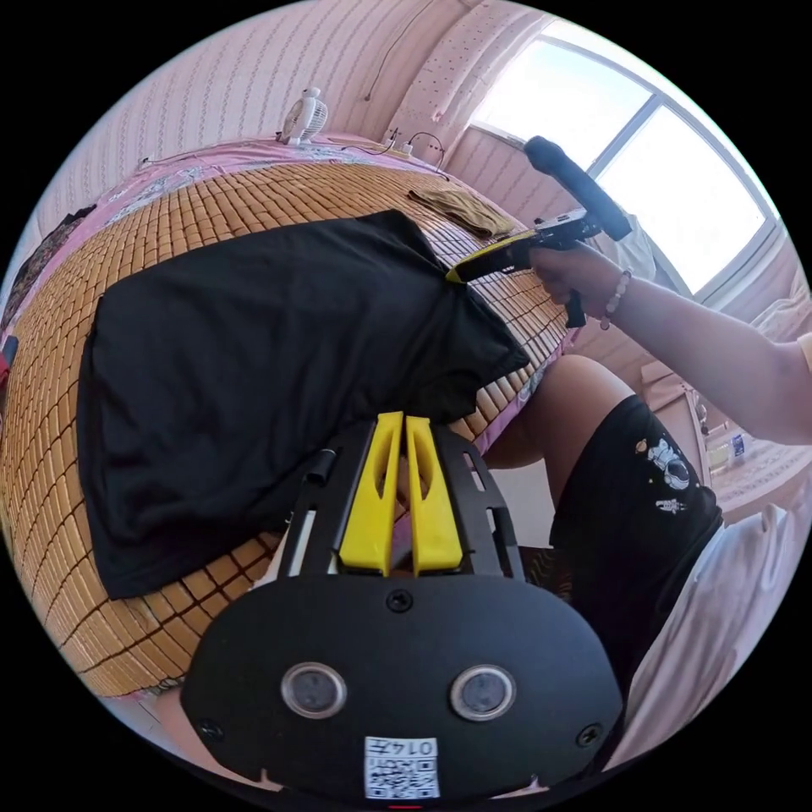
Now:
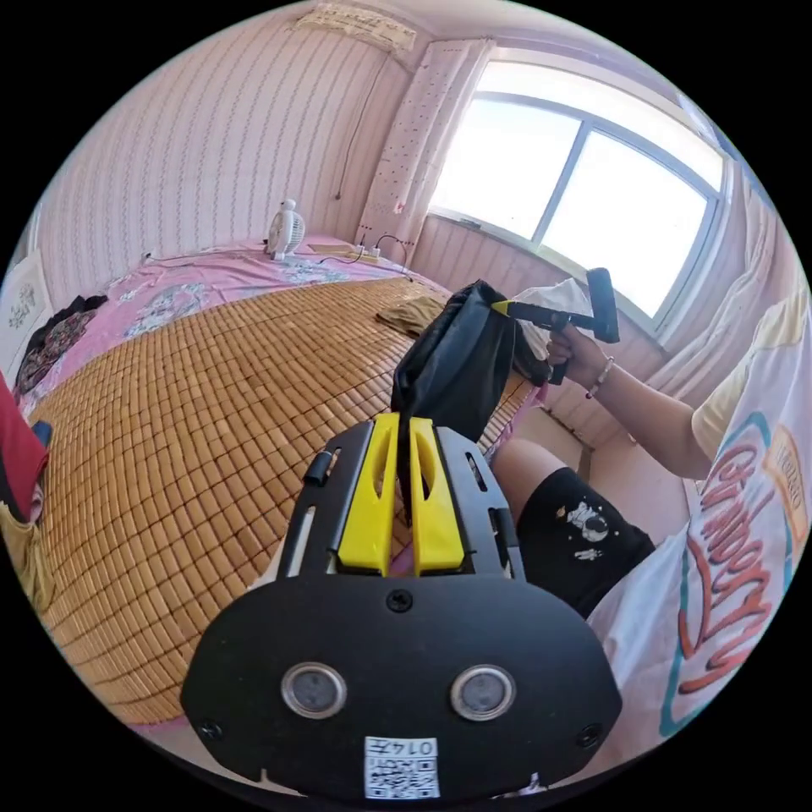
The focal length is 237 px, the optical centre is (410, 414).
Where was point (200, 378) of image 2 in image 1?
[175, 236]
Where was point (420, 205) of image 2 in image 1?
[462, 115]
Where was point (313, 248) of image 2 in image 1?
[333, 140]
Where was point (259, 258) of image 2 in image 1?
[269, 144]
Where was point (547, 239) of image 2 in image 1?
[606, 178]
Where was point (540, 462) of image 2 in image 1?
[606, 386]
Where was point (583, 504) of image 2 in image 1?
[663, 442]
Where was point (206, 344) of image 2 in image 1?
[192, 206]
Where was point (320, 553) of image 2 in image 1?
on the gripper
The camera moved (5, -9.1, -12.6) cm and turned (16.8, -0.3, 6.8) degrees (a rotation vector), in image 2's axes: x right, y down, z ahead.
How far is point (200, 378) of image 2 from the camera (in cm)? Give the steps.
Match in image 1: (175, 236)
Lens distortion: too large to triangulate
Depth by eye ≈ 38.0 cm
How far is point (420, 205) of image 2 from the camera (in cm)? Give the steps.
Match in image 1: (462, 115)
Lens distortion: too large to triangulate
Depth by eye ≈ 135.5 cm
